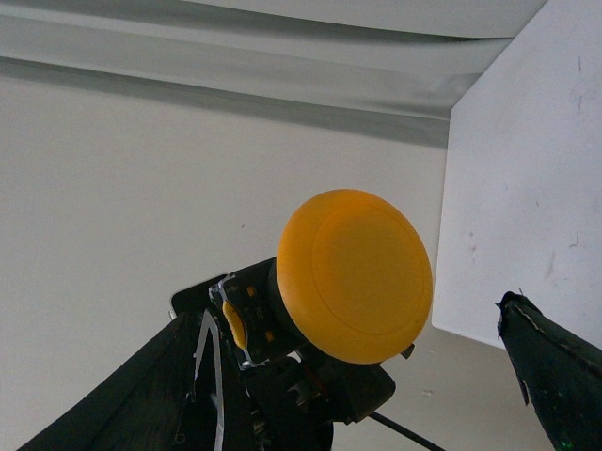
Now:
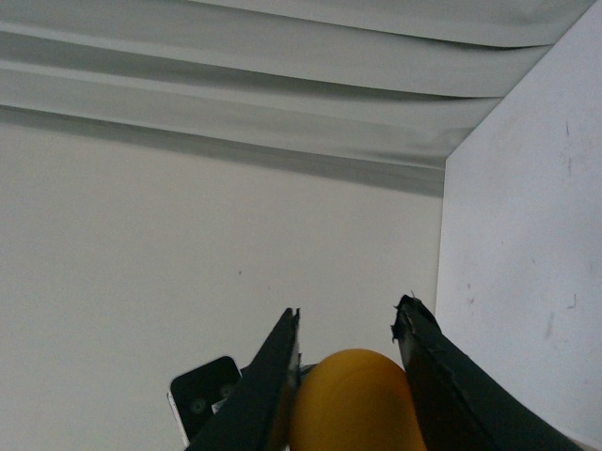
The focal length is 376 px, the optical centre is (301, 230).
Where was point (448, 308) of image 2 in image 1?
[450, 258]
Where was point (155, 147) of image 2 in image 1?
[154, 99]
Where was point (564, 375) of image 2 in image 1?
[562, 311]
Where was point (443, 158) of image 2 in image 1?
[448, 107]
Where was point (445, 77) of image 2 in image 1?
[453, 15]
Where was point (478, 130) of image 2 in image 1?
[485, 75]
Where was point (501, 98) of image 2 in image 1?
[512, 38]
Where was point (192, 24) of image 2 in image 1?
out of view
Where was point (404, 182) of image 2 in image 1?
[408, 133]
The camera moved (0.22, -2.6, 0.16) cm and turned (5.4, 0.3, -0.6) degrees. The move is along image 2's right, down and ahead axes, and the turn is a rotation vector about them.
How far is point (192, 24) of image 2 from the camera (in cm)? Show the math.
Match in image 1: out of view, so can't triangulate
Depth by eye ≈ 49.4 cm
